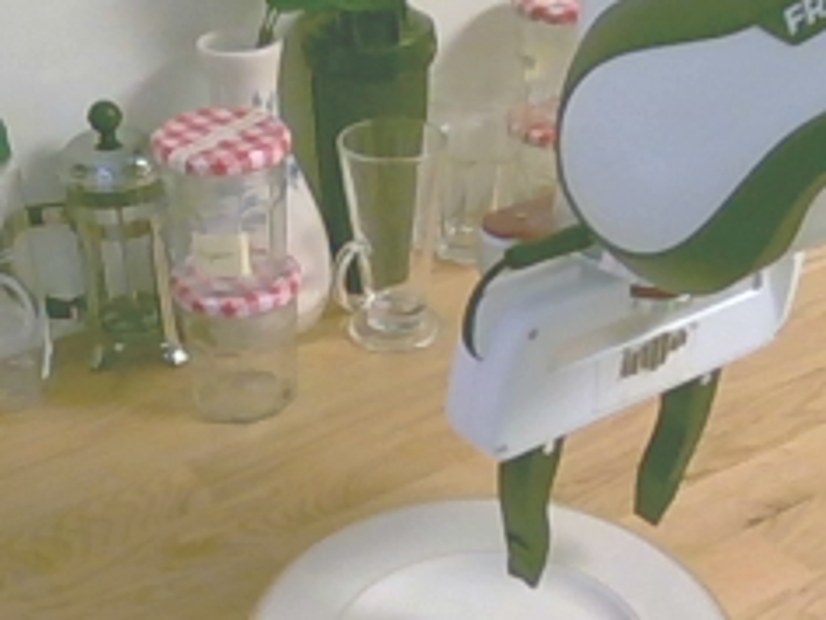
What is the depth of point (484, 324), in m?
0.57
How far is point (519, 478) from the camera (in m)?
0.65
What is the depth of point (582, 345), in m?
0.60
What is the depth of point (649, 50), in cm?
42.1
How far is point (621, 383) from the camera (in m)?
0.63
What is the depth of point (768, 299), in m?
0.67
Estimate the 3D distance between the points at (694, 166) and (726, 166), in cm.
1.0
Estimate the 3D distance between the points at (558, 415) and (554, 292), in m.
0.06
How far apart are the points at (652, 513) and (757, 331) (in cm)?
11.3
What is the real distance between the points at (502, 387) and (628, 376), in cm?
8.1
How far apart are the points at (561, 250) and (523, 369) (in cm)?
5.2
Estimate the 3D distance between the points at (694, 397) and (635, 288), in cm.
10.8
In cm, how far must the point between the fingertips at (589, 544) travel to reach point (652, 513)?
4.1
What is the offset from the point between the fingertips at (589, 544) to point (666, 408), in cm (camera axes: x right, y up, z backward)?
3.6, 7.0, 2.1
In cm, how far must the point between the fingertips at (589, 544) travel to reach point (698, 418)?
8.5
